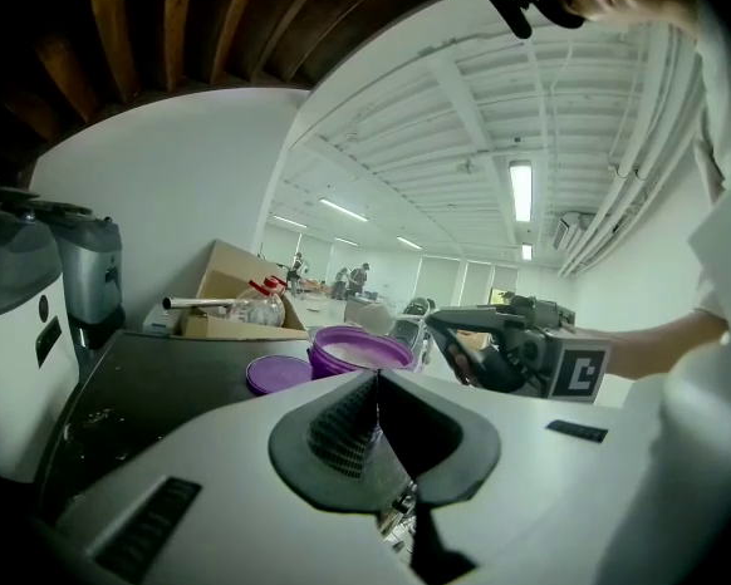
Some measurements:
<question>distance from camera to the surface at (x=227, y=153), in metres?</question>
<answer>0.94 metres</answer>
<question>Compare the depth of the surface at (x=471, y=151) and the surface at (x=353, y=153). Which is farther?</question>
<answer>the surface at (x=353, y=153)</answer>
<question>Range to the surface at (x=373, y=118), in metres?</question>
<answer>1.43 metres</answer>
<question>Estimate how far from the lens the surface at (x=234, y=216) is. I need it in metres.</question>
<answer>1.13 metres</answer>
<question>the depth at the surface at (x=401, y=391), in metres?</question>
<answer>0.09 metres</answer>
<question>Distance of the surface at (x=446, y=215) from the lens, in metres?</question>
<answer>3.43 metres</answer>
